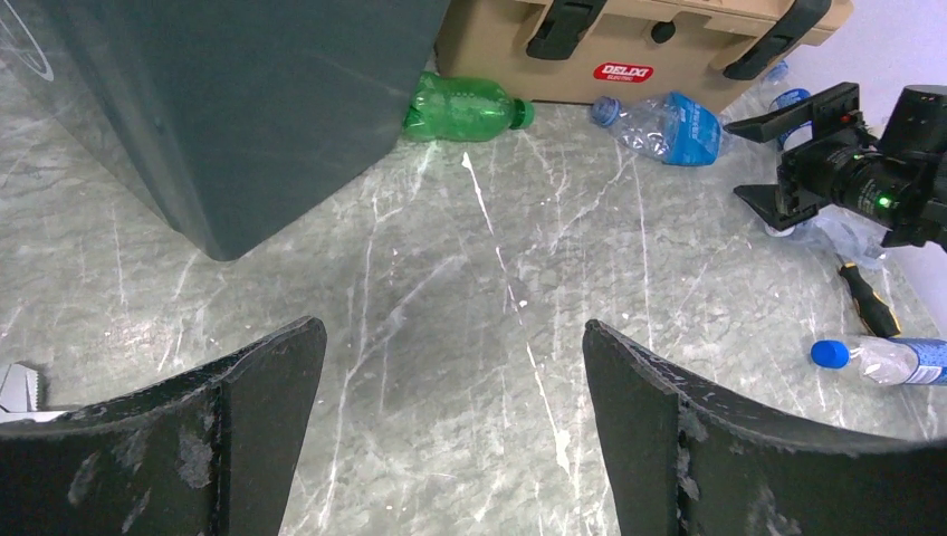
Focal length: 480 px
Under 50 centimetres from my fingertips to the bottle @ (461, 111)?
yes
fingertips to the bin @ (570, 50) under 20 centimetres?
no
